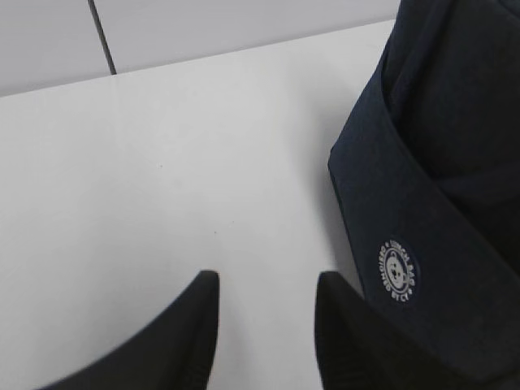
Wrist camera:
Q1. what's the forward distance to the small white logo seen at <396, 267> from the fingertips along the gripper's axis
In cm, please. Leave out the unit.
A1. 10.3

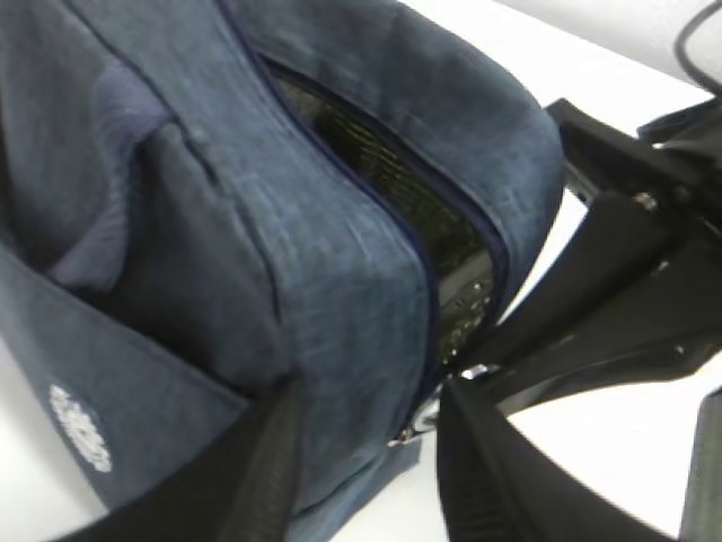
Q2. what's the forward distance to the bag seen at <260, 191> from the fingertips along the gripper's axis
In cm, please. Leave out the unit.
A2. 1.3

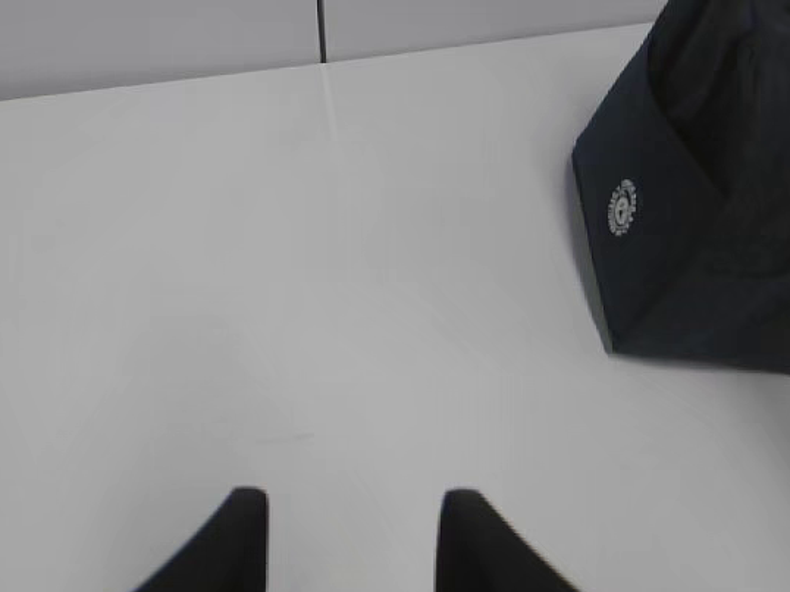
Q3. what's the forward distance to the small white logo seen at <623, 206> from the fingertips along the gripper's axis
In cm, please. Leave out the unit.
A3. 32.7

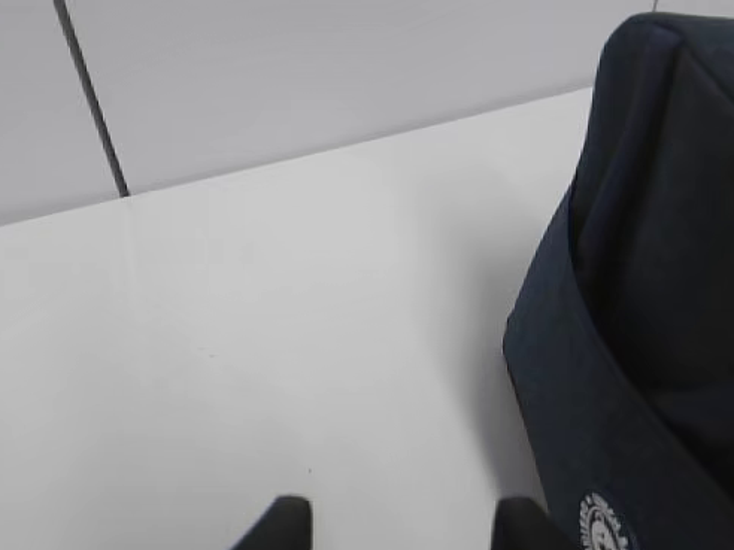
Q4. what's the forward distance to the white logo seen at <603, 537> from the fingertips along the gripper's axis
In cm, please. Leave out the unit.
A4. 11.2

